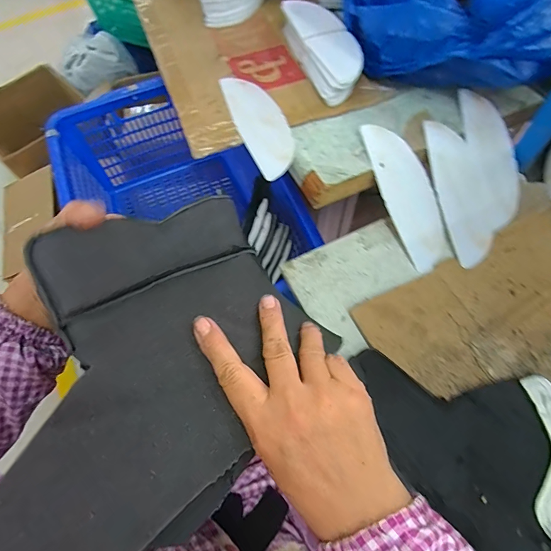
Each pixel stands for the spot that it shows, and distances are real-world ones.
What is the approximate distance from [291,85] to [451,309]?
40.9 centimetres

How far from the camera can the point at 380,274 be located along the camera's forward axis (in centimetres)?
49.5

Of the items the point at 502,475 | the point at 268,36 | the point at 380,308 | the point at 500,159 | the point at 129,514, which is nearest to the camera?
the point at 129,514

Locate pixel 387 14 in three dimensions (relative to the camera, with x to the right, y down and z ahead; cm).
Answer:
(15.3, -35.7, 50.9)

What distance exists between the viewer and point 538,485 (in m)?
0.356

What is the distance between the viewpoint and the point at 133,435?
22.3cm

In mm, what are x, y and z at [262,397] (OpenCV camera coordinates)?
(-8, 77, 234)

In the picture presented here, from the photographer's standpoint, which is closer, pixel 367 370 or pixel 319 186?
pixel 367 370

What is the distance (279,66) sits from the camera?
2.002 feet

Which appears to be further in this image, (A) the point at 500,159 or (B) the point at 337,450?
(A) the point at 500,159

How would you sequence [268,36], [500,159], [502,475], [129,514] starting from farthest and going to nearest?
[268,36] > [500,159] > [502,475] > [129,514]

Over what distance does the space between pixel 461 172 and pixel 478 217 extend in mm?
71

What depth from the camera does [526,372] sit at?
413mm

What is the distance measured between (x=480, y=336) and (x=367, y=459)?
288 mm

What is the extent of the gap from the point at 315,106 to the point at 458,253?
0.976ft

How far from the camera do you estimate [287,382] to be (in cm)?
23.4

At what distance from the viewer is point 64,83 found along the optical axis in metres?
1.275

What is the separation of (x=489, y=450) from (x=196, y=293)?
1.078 ft

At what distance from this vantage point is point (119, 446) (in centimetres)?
21.8

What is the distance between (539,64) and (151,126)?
78.4 cm

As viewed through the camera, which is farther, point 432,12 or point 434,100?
point 434,100

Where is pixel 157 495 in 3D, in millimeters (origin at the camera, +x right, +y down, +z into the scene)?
(-66, 123, 208)

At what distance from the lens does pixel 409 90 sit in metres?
0.569
